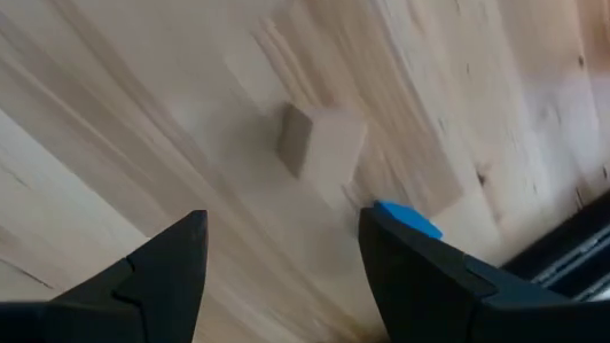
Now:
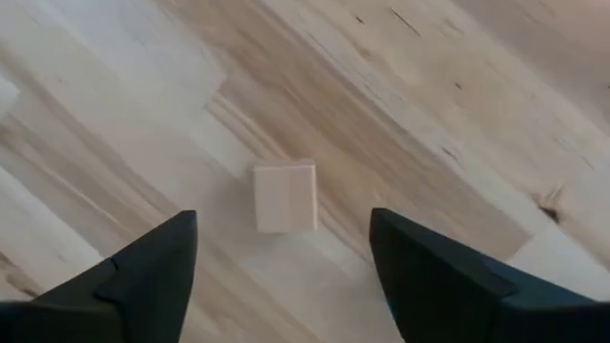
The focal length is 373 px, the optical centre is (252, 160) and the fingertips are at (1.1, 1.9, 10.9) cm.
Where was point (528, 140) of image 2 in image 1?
[490, 122]
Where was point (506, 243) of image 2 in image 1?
[448, 198]
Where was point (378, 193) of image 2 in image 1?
[381, 149]
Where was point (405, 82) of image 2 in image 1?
[434, 55]
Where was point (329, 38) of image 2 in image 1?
out of view
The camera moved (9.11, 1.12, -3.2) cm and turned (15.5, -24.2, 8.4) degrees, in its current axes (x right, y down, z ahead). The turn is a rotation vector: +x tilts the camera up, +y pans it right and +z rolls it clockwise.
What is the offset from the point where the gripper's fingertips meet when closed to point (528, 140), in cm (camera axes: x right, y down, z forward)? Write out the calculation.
Match in image 1: (490, 122)
Lens distortion: small
Corrected for the turn = (490, 122) rotated by (-15.5, 24.2, -8.4) degrees = (810, 163)
Parallax in x = 810 − 528 = 282 px
Pixels from centre = 810 − 252 = 558 px
Depth = (focal length × move right − pixels from centre × move ahead) / parallax = (373 × 9.11 − 558 × (-3.2)) / 282 = (3398.03 − (-1785.6)) / 282 = 5183.63 / 282 = 18.4 cm
Right of the camera ≈ 13.8 cm
Down from the camera ≈ -1.0 cm
Offset = (right, down, depth) − fingertips = (13.8, -1.0, 18.4) − (1.1, 1.9, 10.9) = (12.7, -2.9, 7.5) cm
Between the fingers? no
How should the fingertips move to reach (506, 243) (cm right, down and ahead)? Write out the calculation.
Match in image 1: (448, 198)
Lens distortion: small
Corrected for the turn = (448, 198) rotated by (-15.5, 24.2, -8.4) degrees = (775, 288)
Parallax in x = 775 − 506 = 269 px
Pixels from centre = 775 − 252 = 523 px
Depth = (focal length × move right − pixels from centre × move ahead) / parallax = (373 × 9.11 − 523 × (-3.2)) / 269 = (3398.03 − (-1673.6)) / 269 = 5071.63 / 269 = 18.9 cm
Right of the camera ≈ 13.1 cm
Down from the camera ≈ 4.3 cm
Offset = (right, down, depth) − fingertips = (13.1, 4.3, 18.9) − (1.1, 1.9, 10.9) = (12.0, 2.4, 8.0) cm
Between the fingers? no
